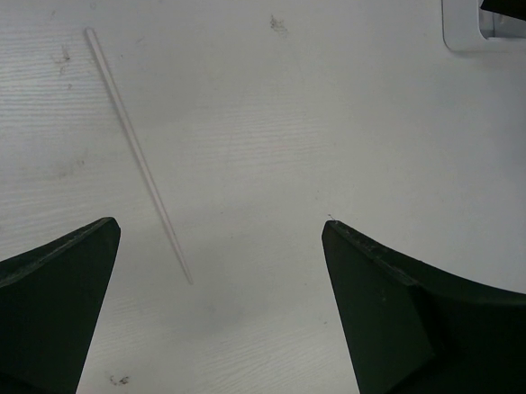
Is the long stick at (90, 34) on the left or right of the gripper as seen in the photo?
left
